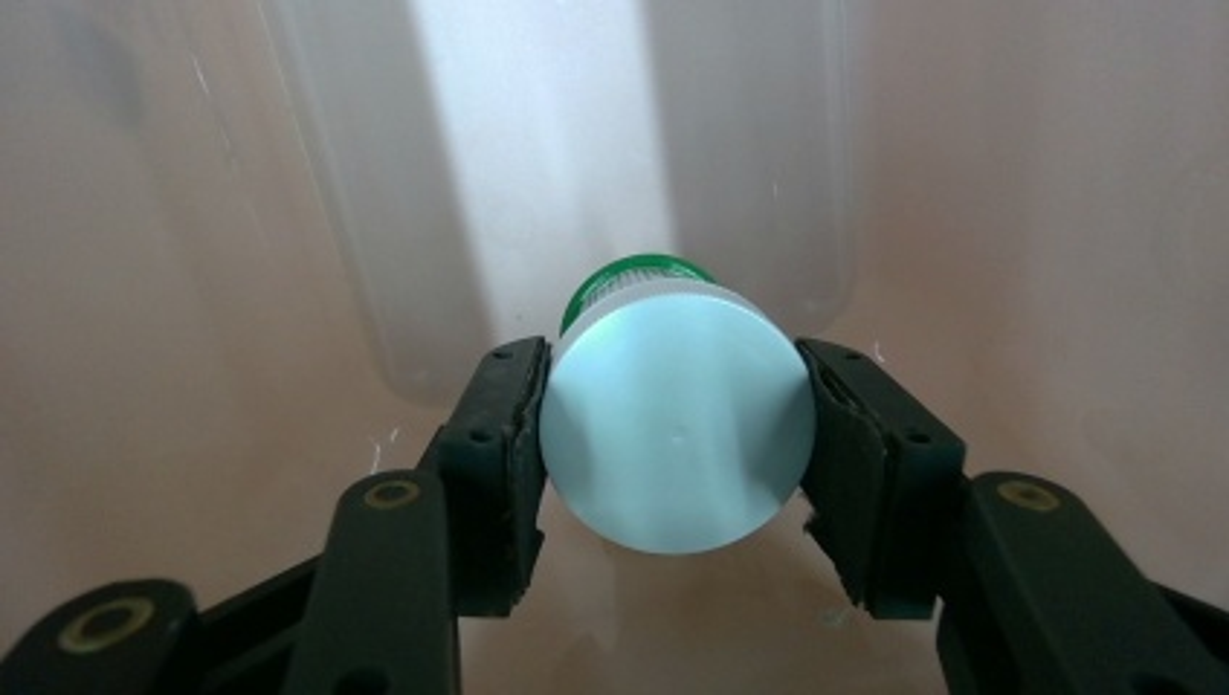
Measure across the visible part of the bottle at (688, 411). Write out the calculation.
True size: about 3.5 cm
Edge pixels: (548, 377), (813, 441)
Size in pixels = sqrt((813 - 548)^2 + (441 - 377)^2) = 273 px
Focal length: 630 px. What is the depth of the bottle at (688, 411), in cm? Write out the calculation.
Distance = focal length * true size / size in pixels = 630 * 3.5 / 273 = 8.1 cm
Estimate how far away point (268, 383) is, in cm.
18.2
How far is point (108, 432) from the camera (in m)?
0.182
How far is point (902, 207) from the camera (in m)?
0.181
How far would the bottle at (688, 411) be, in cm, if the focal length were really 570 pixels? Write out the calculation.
Distance = focal length * true size / size in pixels = 570 * 3.5 / 273 = 7.3 cm
